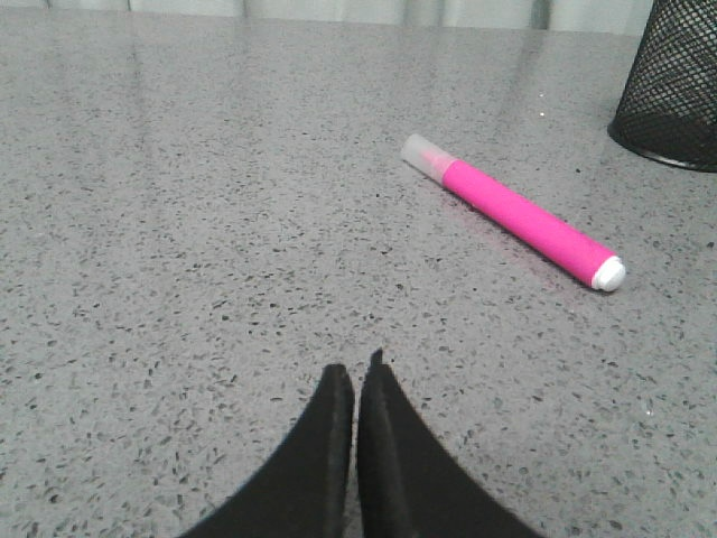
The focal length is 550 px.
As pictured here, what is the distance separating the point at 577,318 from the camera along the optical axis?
8.21 inches

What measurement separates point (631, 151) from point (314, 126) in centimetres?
19.2

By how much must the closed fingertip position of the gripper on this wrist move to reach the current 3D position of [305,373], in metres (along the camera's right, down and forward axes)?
(-0.017, 0.008, 0.061)

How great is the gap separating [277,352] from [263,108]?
0.722 ft

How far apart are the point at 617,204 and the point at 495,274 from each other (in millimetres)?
97

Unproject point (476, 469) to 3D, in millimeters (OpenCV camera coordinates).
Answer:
(33, 62, 154)

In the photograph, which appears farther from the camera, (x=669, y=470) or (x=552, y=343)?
(x=552, y=343)

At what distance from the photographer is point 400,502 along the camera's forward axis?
6.8cm

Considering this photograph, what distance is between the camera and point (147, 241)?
232 millimetres

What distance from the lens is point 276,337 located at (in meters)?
0.190

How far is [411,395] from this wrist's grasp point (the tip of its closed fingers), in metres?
0.061

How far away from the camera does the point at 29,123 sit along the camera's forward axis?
320 mm

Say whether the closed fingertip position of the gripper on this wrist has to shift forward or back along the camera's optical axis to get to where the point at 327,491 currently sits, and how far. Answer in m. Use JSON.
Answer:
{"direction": "back", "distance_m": 0.047}

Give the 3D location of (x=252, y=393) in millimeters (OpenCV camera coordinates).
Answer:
(-33, 45, 170)

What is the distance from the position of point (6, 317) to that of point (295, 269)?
0.330 ft

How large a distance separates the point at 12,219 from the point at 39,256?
35mm

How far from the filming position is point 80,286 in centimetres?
20.5

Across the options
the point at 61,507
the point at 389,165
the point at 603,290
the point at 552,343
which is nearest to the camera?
the point at 61,507

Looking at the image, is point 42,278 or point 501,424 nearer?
point 501,424

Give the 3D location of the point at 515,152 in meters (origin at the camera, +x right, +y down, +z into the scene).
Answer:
(0.092, -0.055, 0.325)

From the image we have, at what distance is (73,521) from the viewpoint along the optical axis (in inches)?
5.32

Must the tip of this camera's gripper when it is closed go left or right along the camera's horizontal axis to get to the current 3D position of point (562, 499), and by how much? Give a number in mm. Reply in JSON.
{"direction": "right", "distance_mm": 54}

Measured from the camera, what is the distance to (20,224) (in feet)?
0.774

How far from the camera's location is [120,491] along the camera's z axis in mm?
142

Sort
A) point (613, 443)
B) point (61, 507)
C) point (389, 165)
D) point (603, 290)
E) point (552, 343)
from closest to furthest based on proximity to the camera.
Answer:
point (61, 507)
point (613, 443)
point (552, 343)
point (603, 290)
point (389, 165)

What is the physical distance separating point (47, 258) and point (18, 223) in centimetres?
3.3

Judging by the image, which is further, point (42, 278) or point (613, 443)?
point (42, 278)
